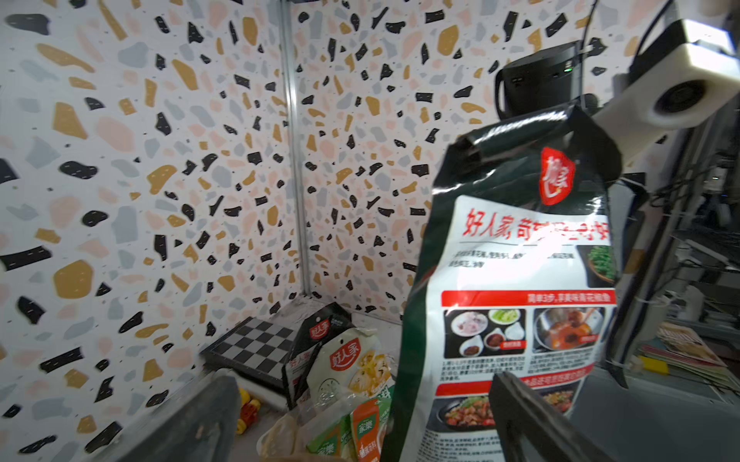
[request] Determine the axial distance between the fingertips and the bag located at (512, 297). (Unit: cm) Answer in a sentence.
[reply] The bag located at (512, 297) is 4.2 centimeters ahead.
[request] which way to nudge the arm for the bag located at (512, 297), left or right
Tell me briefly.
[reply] Right for the bag located at (512, 297).
